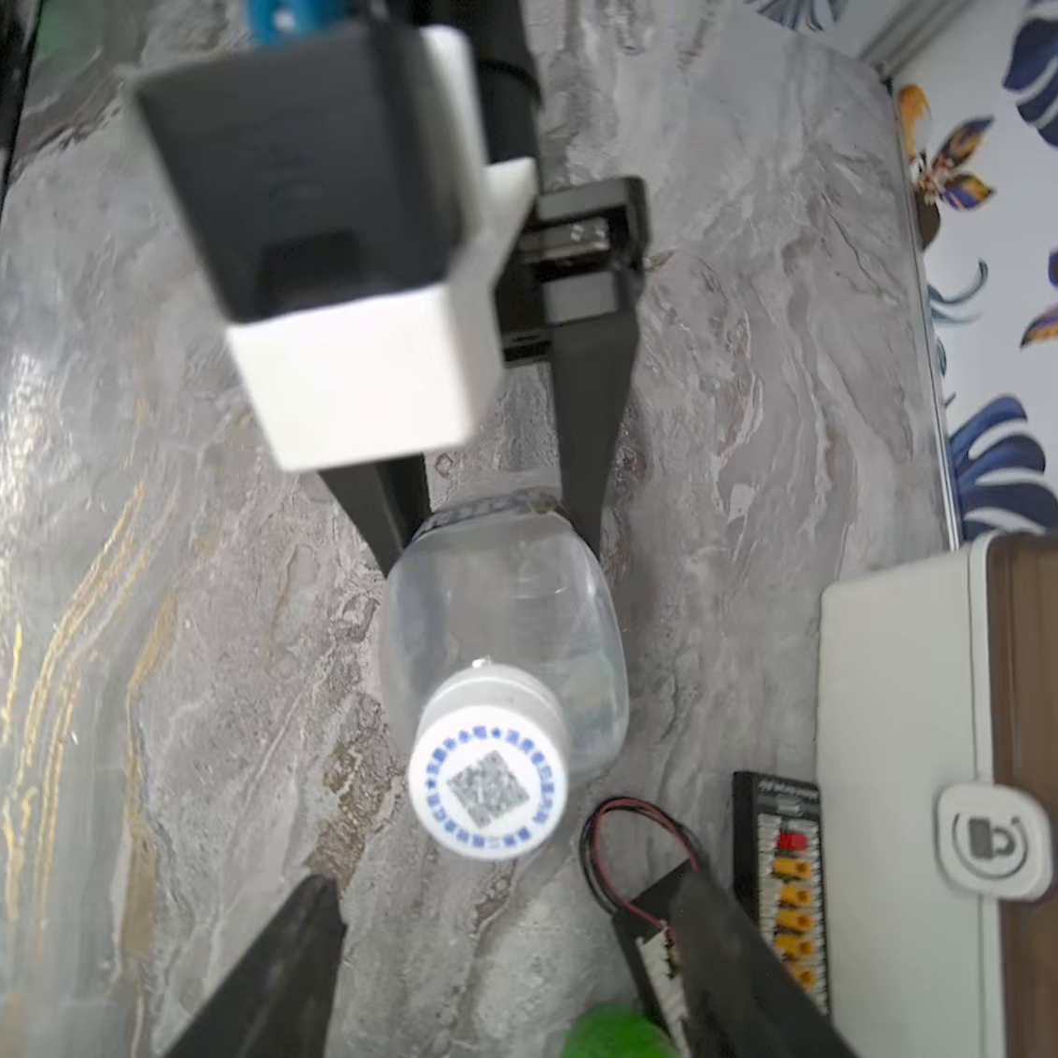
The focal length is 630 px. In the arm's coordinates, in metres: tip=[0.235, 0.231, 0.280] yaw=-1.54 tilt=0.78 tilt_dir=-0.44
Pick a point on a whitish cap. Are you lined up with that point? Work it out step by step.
Whitish cap: at (486, 782)
Spot straight below the gripper: (305, 755)
Gap right in the image ≈ -0.001 m
Gap up in the image ≈ 0.016 m (as if seen from straight overhead; perspective puts the point's pixel below the landing spot)
Image right, in the arm's axes = (cos(yaw), sin(yaw)) = (cos(-1.54), sin(-1.54)) = (0.031, -1.000)
Image up, in the arm's axes = (-sin(yaw), cos(yaw)) = (1.000, 0.031)
Move = gap right × image right + gap up × image up = -0.001 × (0.031, -1.000) + 0.016 × (1.000, 0.031) = (0.016, 0.001) m
Goal = tip + move = (0.235, 0.231) + (0.016, 0.001) = (0.251, 0.232) m
Distance to move = √(0.016² + 0.001²) = 0.016 m
Lined up (within 0.02 m)? 0.016 < 0.02, so yes
